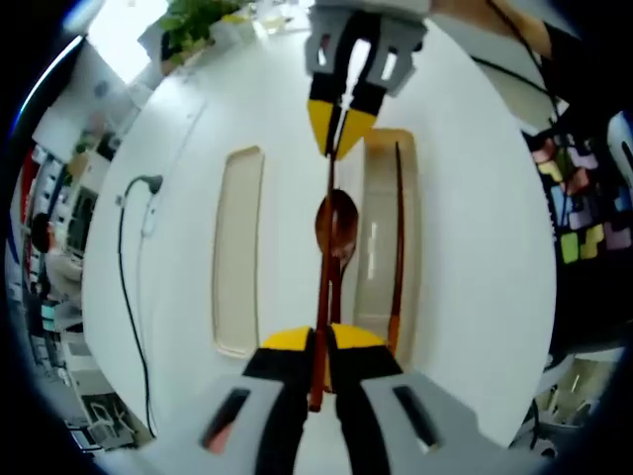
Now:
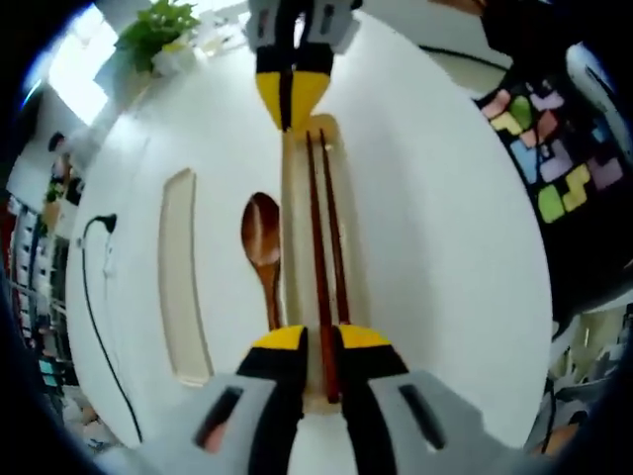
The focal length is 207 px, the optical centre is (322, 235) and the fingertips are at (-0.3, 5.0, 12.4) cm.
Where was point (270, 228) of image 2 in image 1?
[347, 224]
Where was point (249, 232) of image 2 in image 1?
[323, 224]
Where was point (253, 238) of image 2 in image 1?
[326, 231]
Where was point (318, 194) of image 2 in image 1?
[390, 202]
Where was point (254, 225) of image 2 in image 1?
[330, 218]
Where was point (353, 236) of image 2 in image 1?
[415, 244]
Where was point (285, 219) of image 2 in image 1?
[360, 219]
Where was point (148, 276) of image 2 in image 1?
[201, 244]
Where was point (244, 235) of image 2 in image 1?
[318, 225]
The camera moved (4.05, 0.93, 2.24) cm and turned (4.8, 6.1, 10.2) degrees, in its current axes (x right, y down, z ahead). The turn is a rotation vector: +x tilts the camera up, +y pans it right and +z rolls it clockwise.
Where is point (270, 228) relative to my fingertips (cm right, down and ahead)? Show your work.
Same point in image 1: (347, 224)
Lens distortion: small
Corrected for the turn = (347, 224) rotated by (-4.8, -6.1, -10.2) degrees = (324, 239)
Parallax in x = 324 - 270 = 54 px
Pixels from centre = 324 - 322 = 2 px
Depth = (focal length × move right - pixels from centre × move ahead) / parallax = (207 × 4.05 - 2 × 2.24) / 54 = (838.35 - 4.48) / 54 = 833.87 / 54 = 15.4 cm
Right of the camera = (x - centre x) × depth / focal length = (270 - 322) × 15.4 / 207 = -3.9 cm
Down from the camera = (y - centre y) × depth / focal length = (228 - 235) × 15.4 / 207 = -0.5 cm
Offset = (right, down, depth) - fingertips = (-3.9, -0.5, 15.4) - (-0.3, 5.0, 12.4) = (-3.6, -5.5, 3.0) cm
Would closing now pinch that exact spot? no
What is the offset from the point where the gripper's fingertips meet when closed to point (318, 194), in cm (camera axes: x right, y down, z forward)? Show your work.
Same point in image 1: (390, 202)
Lens distortion: small
Corrected for the turn = (390, 202) rotated by (-4.8, -6.1, -10.2) degrees = (361, 211)
Parallax in x = 361 - 318 = 43 px
Pixels from centre = 361 - 322 = 39 px
Depth = (focal length × move right - pixels from centre × move ahead) / parallax = (207 × 4.05 - 39 × 2.24) / 43 = (838.35 - 87.36) / 43 = 750.99 / 43 = 17.5 cm
Right of the camera = (x - centre x) × depth / focal length = (318 - 322) × 17.5 / 207 = -0.3 cm
Down from the camera = (y - centre y) × depth / focal length = (194 - 235) × 17.5 / 207 = -3.5 cm
Offset = (right, down, depth) - fingertips = (-0.3, -3.5, 17.5) - (-0.3, 5.0, 12.4) = (0.0, -8.5, 5.1) cm
Would closing now pinch that exact spot? no
